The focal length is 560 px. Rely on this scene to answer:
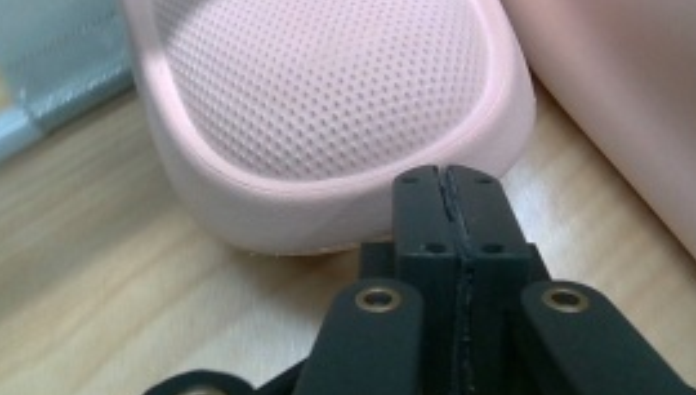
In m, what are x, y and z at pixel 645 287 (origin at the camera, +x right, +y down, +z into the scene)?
(0.073, 0.022, 0.129)

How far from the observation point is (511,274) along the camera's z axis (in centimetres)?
7.8

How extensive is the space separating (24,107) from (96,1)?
0.045 m

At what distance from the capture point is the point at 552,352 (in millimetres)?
62

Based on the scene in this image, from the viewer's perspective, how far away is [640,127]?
0.125 meters

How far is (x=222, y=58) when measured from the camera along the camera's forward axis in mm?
126

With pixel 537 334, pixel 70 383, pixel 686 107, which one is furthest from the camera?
pixel 70 383

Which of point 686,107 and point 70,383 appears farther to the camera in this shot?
point 70,383

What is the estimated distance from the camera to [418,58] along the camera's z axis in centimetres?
12.1

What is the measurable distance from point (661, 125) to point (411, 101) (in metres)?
0.058

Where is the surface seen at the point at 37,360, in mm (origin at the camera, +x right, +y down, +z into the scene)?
(-74, 39, 139)

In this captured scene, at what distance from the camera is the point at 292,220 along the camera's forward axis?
0.371 ft

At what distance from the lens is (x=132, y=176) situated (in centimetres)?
16.1

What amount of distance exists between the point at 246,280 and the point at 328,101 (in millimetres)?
54

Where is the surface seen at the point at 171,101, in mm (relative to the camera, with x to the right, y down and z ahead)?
(-39, -21, 130)

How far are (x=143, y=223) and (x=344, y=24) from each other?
0.244 feet

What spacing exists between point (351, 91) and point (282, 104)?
1.4 centimetres

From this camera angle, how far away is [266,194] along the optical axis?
0.395 feet

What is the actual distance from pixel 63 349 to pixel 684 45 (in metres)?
0.156

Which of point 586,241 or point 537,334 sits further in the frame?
point 586,241

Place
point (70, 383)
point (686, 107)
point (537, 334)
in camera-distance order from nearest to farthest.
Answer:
1. point (537, 334)
2. point (686, 107)
3. point (70, 383)

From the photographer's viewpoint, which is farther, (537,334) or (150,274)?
(150,274)

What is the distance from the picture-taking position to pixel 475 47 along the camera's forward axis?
0.413 ft
